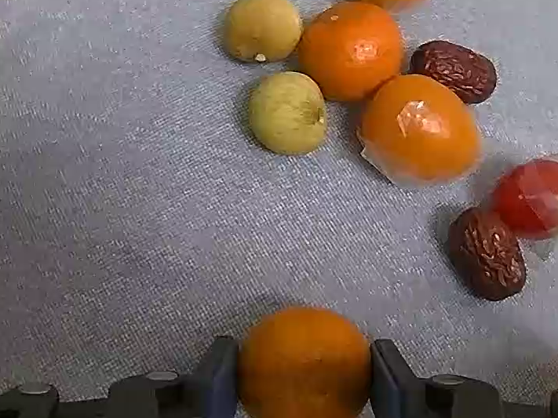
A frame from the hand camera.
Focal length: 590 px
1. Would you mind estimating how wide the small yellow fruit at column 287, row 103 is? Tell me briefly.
Probably around 1.0 inches.
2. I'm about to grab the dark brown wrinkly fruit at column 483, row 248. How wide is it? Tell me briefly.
Close to 0.9 inches.
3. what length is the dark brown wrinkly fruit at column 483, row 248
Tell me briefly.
Probably 1.3 inches.
